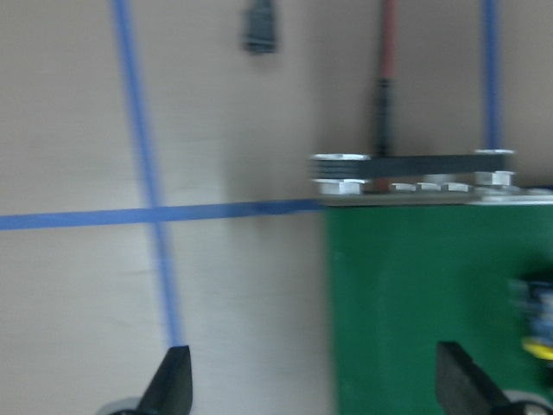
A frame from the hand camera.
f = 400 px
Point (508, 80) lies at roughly 0.273 m from the camera.
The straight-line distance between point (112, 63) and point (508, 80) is 0.265 m.
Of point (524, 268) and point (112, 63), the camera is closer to point (524, 268).
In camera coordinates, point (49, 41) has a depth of 0.256 m.
